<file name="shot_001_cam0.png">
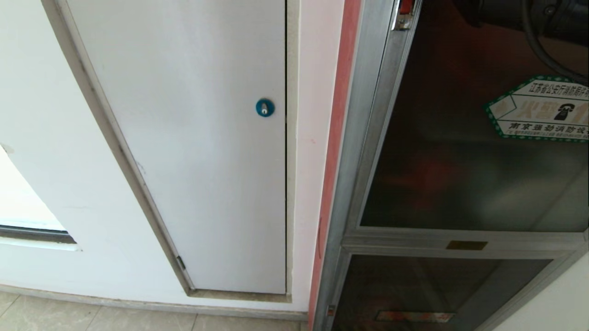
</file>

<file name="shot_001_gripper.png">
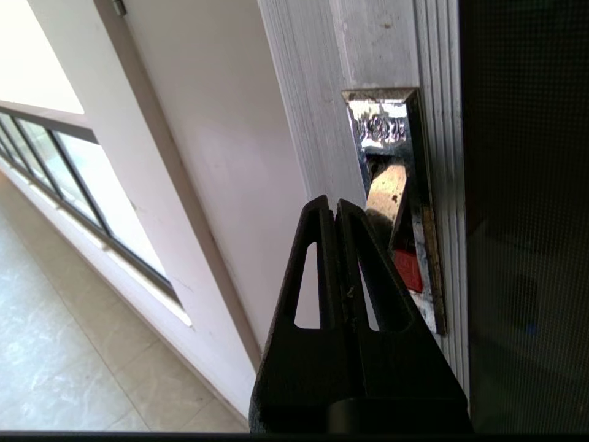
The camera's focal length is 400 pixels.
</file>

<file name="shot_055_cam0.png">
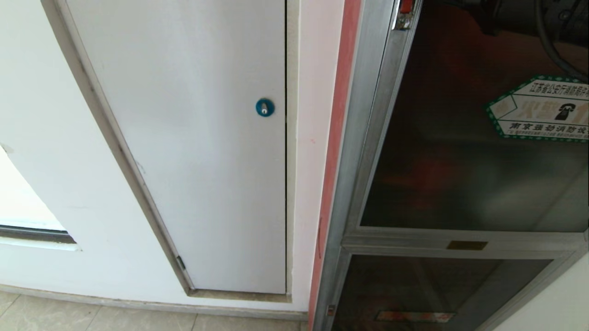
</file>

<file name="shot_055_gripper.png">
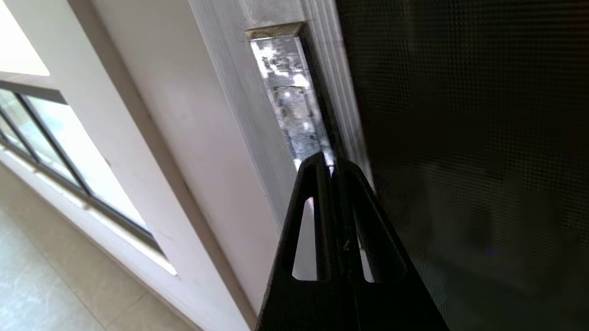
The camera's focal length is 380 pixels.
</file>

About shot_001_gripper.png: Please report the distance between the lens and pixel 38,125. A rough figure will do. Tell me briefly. Depth: 1.9 m.
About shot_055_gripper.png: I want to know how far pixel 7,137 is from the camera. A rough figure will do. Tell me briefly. Approximately 3.2 m.
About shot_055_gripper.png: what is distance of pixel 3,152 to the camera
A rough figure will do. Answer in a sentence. Its depth is about 3.5 m.
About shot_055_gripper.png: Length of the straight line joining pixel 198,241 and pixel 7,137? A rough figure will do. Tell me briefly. Straight line: 3.1 m.
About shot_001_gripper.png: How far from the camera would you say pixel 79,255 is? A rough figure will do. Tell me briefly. Roughly 3.2 m from the viewpoint.
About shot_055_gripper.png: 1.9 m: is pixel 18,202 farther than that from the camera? yes
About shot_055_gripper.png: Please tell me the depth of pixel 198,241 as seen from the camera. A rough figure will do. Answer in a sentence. Pixel 198,241 sits about 1.0 m away.
